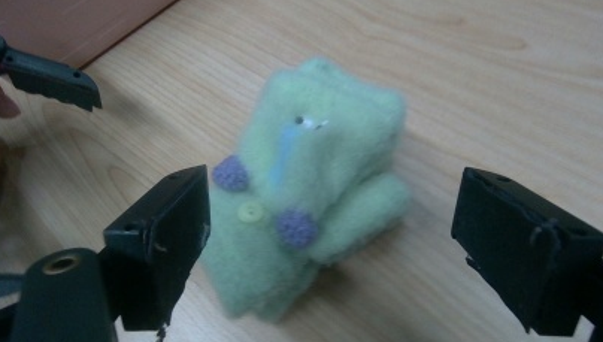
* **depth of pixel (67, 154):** 21 cm
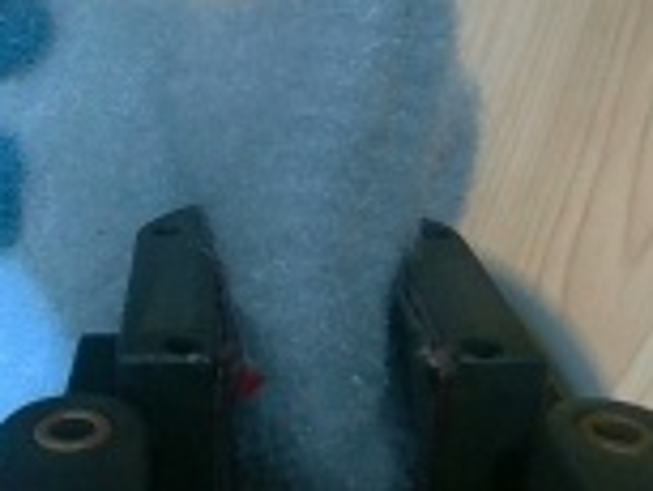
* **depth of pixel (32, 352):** 10 cm
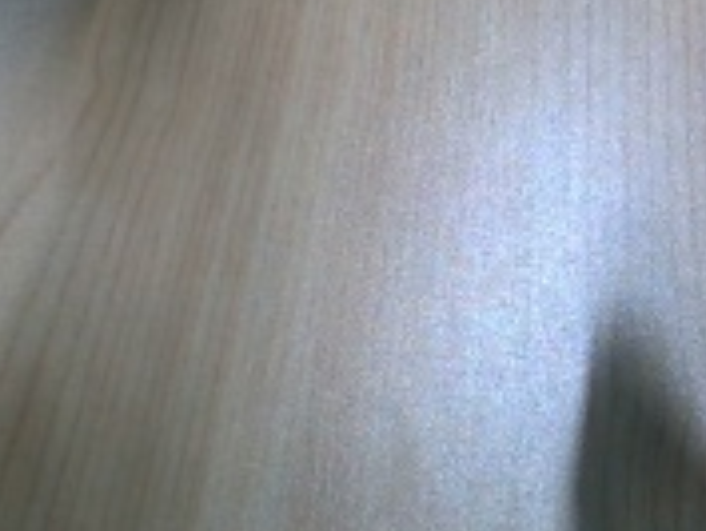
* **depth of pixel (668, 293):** 12 cm
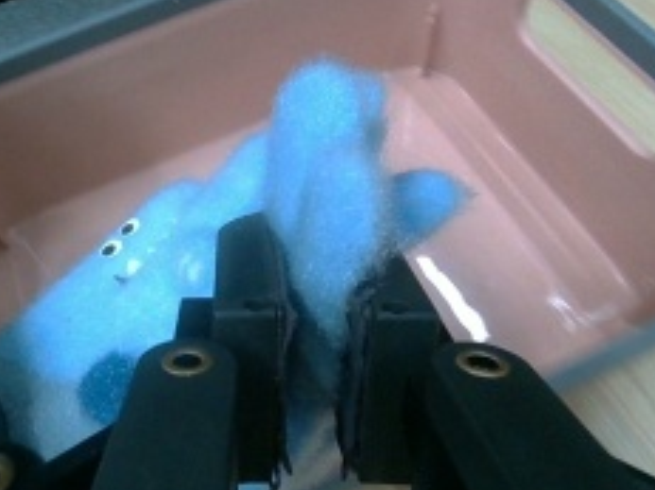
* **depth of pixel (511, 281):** 27 cm
